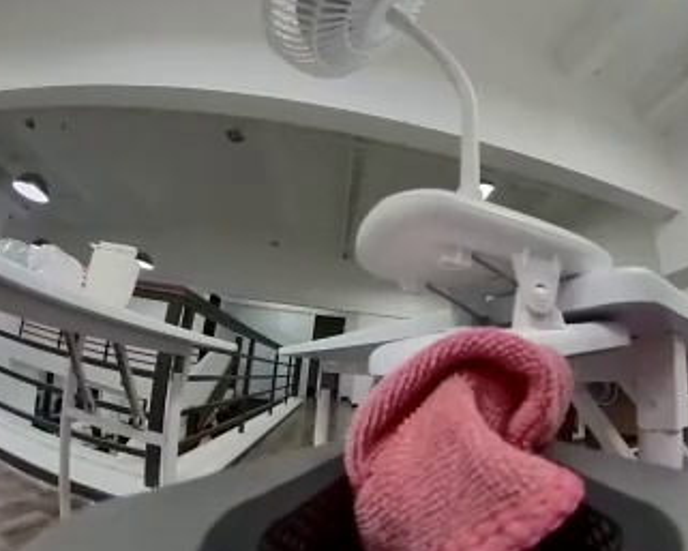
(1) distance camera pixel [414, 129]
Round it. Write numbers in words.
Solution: one hundred seventy-eight centimetres
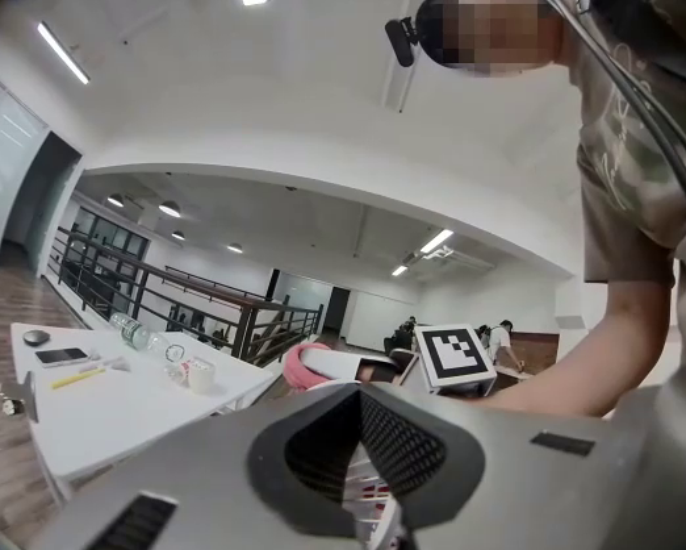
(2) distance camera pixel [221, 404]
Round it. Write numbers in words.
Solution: forty-two centimetres
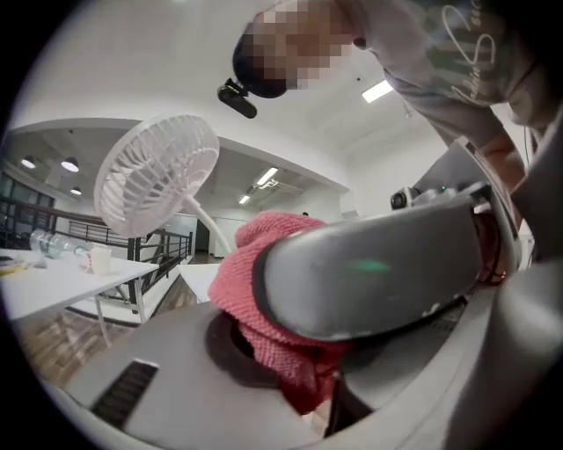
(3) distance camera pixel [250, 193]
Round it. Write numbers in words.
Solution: four hundred eighty-six centimetres
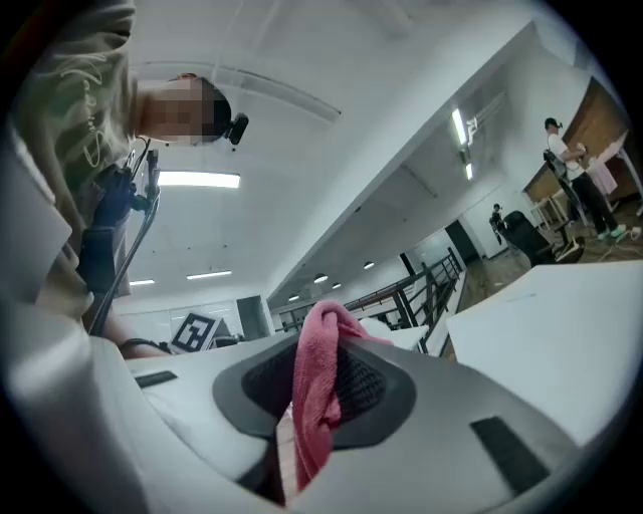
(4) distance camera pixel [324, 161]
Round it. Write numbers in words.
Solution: two hundred seventeen centimetres
